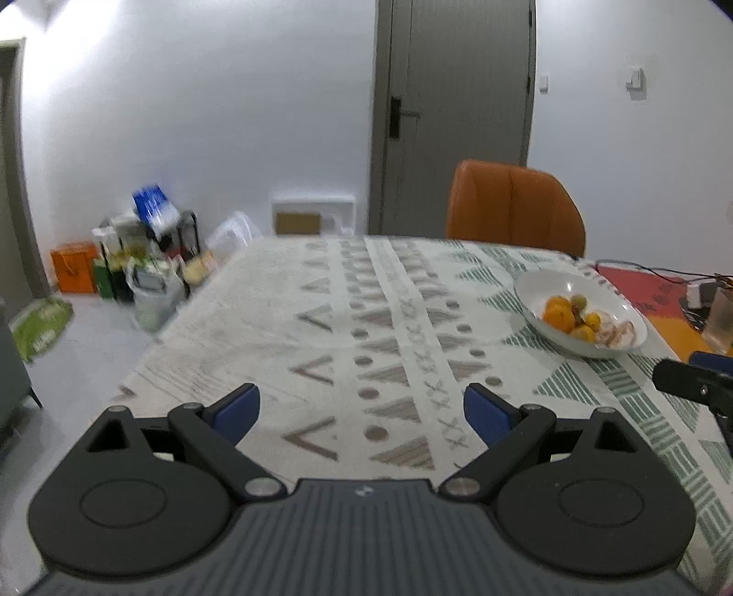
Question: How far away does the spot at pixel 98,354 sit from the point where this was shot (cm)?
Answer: I'd say 135.5 cm.

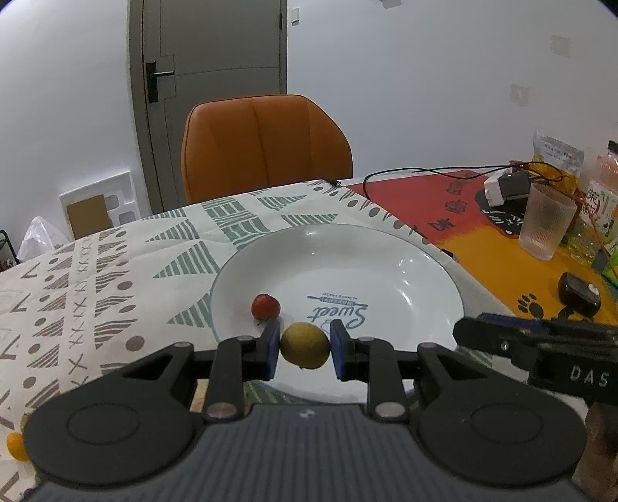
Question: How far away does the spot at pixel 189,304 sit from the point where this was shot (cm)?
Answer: I'd say 25.3 cm.

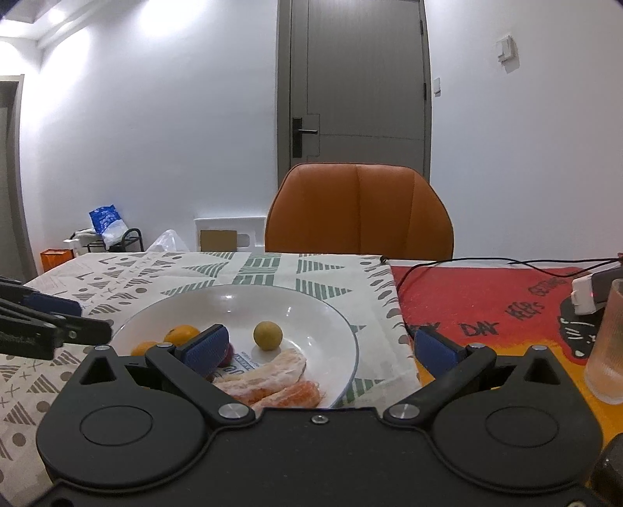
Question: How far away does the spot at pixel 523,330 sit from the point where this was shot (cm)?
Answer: I'd say 27.5 cm.

